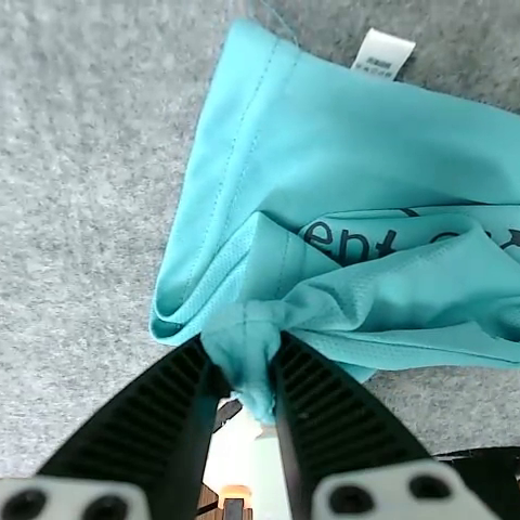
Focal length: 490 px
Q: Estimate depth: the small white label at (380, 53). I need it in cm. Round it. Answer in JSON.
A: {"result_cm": 13}
